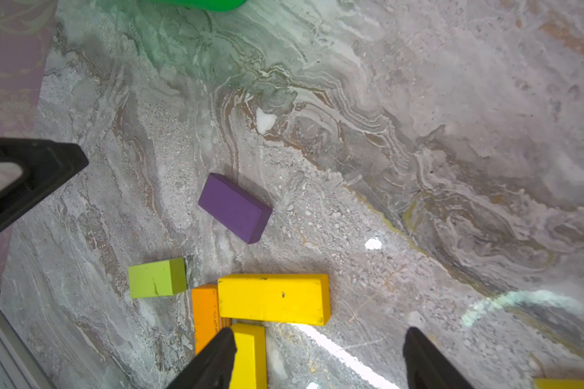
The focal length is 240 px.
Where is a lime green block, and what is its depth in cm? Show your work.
Pixel: (156, 278)
Edges: (155, 262), (160, 296)
Span in the image = sqrt((160 - 155)^2 + (296 - 262)^2) = 34 px
True span: about 3.0 cm
Depth = focal length * true span / span in the image = 240 * 3.0 / 34 = 21.2 cm
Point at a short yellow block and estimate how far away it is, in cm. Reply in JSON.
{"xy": [248, 368], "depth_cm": 18.3}
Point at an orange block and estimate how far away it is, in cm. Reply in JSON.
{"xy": [206, 314], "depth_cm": 20.0}
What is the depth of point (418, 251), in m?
0.15
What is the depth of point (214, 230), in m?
0.22
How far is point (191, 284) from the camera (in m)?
0.23
